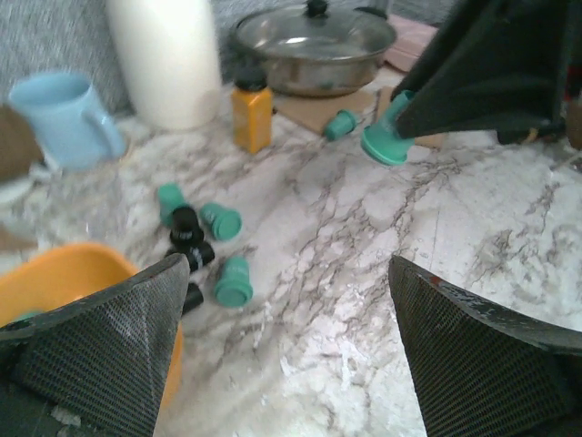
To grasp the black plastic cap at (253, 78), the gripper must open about 37 mm.
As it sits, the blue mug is 92 mm tall.
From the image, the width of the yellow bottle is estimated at 49 mm.
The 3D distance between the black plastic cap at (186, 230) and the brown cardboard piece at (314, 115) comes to 300 mm.
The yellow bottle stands 107 mm high.
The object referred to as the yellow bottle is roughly 109 mm long.
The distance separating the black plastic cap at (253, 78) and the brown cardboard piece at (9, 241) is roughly 319 mm.
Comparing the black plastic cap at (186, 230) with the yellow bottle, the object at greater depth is the yellow bottle.
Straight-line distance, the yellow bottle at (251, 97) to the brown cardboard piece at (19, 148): 255 mm.
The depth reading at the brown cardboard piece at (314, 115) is 559 mm.
